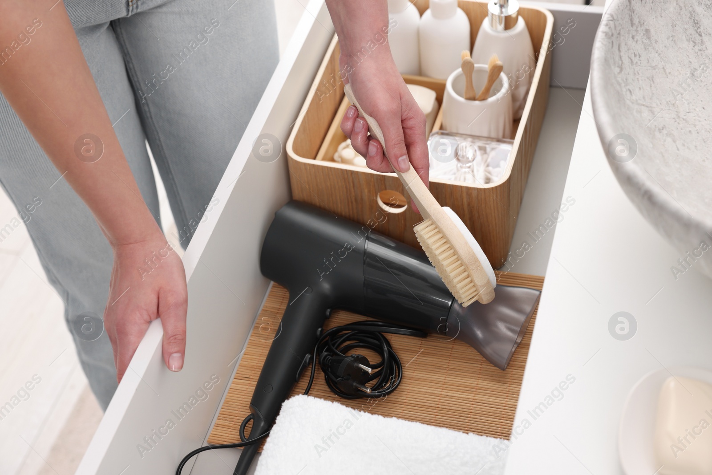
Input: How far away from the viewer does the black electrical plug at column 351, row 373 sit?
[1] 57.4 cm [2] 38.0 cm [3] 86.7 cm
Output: 3
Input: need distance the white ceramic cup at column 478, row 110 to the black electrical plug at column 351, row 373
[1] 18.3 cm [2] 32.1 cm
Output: 2
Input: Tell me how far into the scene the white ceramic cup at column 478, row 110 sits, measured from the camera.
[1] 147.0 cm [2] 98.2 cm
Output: 2
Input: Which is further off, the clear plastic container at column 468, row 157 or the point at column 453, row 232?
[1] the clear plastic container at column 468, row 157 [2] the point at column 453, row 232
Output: 1
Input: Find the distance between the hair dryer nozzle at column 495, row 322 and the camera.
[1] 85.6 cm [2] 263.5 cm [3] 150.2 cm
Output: 1
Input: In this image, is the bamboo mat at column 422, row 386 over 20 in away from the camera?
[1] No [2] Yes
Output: 2
